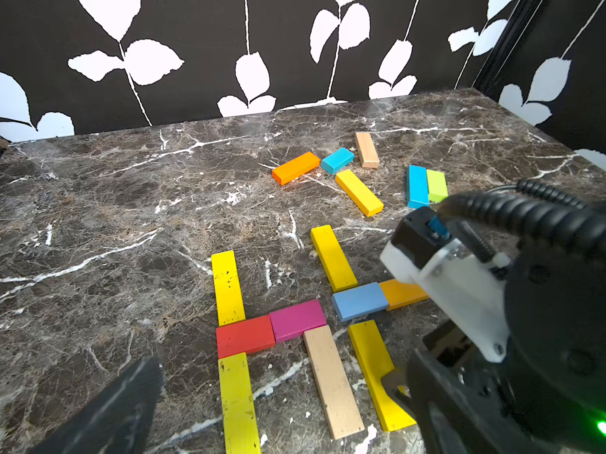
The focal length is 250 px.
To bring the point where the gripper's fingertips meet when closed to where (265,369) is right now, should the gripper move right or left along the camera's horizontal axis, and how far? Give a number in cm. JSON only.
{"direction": "left", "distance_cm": 3.1}

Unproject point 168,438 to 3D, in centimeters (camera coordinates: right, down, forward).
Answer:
(-12.1, 17.8, 22.3)

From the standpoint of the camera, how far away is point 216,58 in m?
0.505

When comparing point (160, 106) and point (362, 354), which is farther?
point (160, 106)

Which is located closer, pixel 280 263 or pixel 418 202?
pixel 280 263

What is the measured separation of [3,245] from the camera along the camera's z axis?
1.023 ft

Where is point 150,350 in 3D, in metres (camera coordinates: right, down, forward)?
(-0.165, 0.124, 0.263)

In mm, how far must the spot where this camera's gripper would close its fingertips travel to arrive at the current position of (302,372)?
197

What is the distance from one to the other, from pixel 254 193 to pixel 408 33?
0.532m

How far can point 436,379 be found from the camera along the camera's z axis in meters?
0.084

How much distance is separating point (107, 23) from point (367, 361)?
0.629 m

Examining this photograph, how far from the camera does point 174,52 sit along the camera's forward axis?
0.471m

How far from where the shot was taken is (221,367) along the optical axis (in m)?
0.250

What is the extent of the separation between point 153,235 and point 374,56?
616mm

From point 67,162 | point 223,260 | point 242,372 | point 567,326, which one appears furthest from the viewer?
point 67,162

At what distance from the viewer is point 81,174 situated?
0.406 meters

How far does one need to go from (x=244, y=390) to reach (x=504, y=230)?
24.1cm

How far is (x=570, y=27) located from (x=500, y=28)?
0.441ft

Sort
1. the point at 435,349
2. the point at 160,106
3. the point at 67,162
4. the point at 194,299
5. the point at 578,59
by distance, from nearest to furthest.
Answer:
the point at 435,349, the point at 194,299, the point at 67,162, the point at 160,106, the point at 578,59

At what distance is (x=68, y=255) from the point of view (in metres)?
0.314

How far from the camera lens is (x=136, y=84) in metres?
0.480

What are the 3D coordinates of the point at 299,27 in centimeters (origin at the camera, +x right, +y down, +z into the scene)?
(-1.0, -39.0, 52.3)

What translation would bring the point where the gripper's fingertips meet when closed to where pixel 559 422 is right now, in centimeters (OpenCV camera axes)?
(13.3, 4.1, 4.3)

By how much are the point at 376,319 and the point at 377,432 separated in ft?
0.333

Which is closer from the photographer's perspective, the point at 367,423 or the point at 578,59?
the point at 367,423

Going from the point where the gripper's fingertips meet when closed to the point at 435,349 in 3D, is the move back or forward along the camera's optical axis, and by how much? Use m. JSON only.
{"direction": "forward", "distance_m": 0.087}

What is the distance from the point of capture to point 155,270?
1.042 ft
